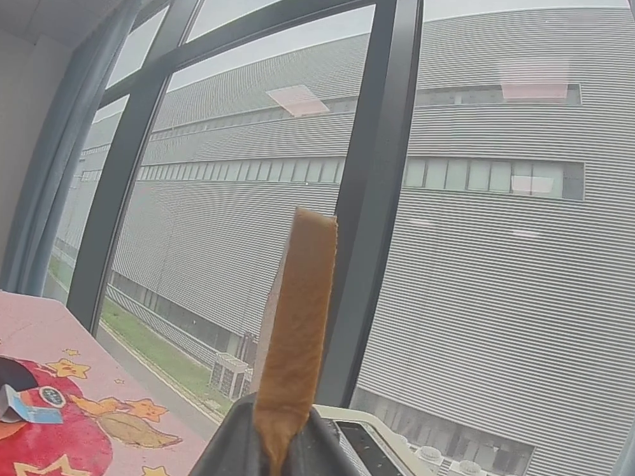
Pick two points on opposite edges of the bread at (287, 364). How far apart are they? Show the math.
Physical size ≈ 1.4 cm
Opposite edges: (264, 359), (320, 371)
Apparent size = √((320 − 264)² + (371 − 359)²) = 57 px
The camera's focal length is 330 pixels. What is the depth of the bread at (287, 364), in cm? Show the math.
Depth = focal length × physical size / apparent size = 330 × 1.4 / 57 = 8.1 cm
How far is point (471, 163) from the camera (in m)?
0.644
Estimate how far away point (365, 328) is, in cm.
69.4
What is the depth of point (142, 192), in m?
1.611
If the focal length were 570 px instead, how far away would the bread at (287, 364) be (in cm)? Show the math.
Depth = focal length × physical size / apparent size = 570 × 1.4 / 57 = 14.0 cm
